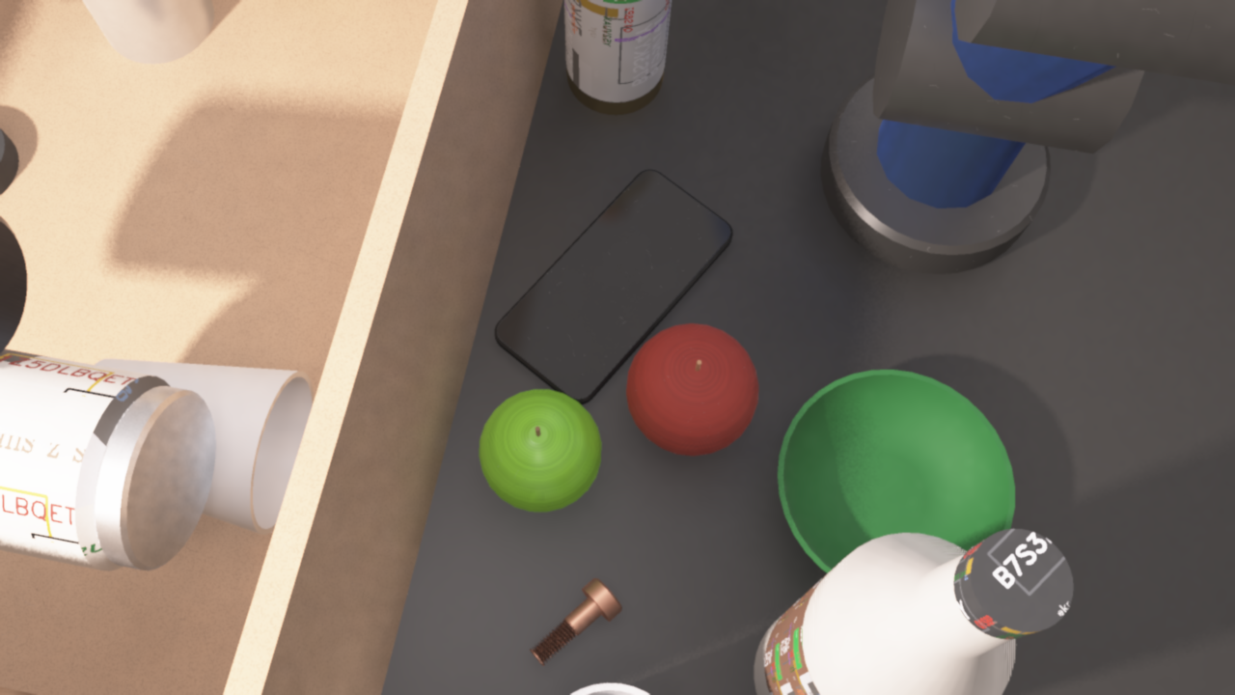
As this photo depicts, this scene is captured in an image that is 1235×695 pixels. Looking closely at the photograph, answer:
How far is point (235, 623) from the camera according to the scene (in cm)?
61.8

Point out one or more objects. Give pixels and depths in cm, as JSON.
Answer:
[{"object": "phone", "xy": [613, 286], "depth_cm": 68.8}, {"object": "bowl", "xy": [891, 466], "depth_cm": 65.7}]

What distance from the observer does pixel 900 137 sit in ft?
2.144

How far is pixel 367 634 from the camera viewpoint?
1.798 feet

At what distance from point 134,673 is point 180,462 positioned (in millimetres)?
152

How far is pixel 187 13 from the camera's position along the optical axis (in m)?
0.721

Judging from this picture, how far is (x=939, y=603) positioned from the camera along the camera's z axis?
14.51 inches

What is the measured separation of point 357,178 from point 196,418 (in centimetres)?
22.8

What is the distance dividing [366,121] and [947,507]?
16.62 inches

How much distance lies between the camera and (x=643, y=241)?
2.293 ft

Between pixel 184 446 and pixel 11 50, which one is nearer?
pixel 184 446

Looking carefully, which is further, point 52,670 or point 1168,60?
point 52,670

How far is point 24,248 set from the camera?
2.275ft

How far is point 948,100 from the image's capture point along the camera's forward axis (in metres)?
0.566

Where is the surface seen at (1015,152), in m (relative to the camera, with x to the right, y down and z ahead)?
(0.218, -0.107, 0.636)

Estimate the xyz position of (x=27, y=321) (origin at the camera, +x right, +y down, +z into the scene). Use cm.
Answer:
(-34.4, -1.5, 67.7)

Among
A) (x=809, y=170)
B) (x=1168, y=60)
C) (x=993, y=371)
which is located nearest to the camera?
(x=1168, y=60)
